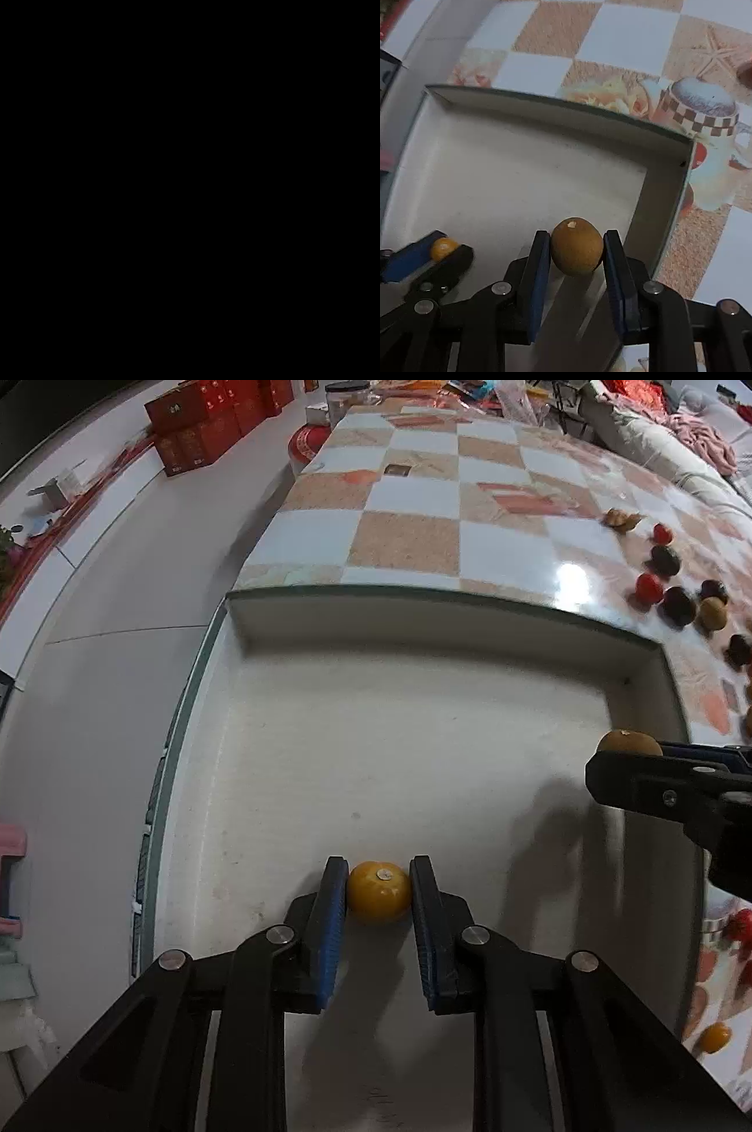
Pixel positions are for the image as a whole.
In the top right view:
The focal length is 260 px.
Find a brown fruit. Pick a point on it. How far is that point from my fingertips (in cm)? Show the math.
Where the fingertips would meet: at (577, 245), depth ~ 12.9 cm
Brown fruit: at (576, 245), depth ~ 10.4 cm
Ahead = object depth - fingertip depth = 10.4 - 12.9 = -2.5 cm
Right of the fingertips ~ -0.1 cm
Down from the fingertips ~ -0.7 cm
Straight-line distance = sqrt(ahead**2 + right**2 + down**2) = sqrt((-2.5)**2 + (-0.1)**2 + (-0.7)**2) = 2.6 cm
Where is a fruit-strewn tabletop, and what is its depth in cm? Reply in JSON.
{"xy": [624, 25], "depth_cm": 17.4}
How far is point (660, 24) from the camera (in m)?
0.164
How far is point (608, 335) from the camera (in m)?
0.131
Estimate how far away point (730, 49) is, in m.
0.142
